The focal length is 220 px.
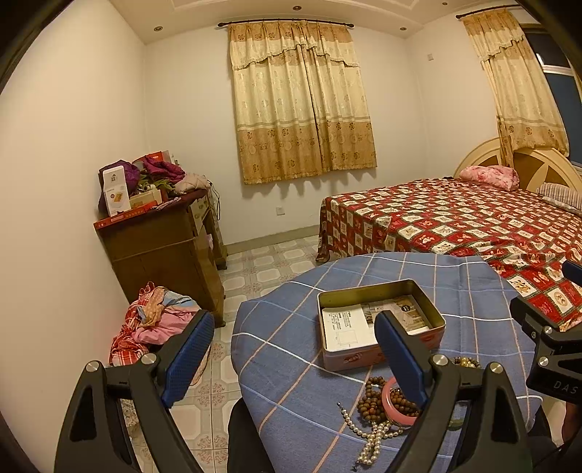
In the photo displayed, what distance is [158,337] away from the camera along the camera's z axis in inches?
35.23

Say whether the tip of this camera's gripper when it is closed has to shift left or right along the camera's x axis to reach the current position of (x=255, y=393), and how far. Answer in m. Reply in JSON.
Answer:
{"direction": "left", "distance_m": 0.054}

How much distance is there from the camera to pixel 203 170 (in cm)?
205.1

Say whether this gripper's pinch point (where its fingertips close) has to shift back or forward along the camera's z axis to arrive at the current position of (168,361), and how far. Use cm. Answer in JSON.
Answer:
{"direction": "back", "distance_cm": 6.1}

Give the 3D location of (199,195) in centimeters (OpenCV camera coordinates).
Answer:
(-65.3, -38.9, 143.5)

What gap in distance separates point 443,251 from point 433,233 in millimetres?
134

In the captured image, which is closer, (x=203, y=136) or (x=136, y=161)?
(x=136, y=161)

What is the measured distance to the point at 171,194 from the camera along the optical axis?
136.5 cm

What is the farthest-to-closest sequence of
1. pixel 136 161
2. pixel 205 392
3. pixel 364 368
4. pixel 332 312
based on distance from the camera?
pixel 136 161, pixel 205 392, pixel 332 312, pixel 364 368

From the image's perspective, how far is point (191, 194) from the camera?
4.145 feet

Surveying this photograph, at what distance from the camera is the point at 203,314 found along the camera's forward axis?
4.07 inches

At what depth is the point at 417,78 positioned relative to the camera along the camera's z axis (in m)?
2.071

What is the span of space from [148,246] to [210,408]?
893 millimetres

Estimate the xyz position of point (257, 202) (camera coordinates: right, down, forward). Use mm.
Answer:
(-383, -514, 2325)

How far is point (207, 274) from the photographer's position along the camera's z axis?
1.280 metres

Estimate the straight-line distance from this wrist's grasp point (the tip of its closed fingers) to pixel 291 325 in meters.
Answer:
0.297

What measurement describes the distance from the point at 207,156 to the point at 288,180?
2.927 ft

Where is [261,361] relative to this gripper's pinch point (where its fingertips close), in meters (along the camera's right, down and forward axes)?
(-0.051, 0.143, 0.198)

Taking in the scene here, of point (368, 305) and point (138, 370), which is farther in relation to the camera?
point (368, 305)

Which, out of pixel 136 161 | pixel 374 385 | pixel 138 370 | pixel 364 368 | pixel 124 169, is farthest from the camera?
pixel 136 161

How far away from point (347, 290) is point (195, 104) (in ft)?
7.688

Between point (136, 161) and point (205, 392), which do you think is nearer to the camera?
point (205, 392)

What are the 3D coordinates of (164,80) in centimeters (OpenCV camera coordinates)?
(-135.9, -180.5, 154.8)

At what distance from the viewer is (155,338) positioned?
0.883 meters

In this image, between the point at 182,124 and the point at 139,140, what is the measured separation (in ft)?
1.596

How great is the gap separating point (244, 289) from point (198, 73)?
2244mm

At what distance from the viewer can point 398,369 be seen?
0.262 ft
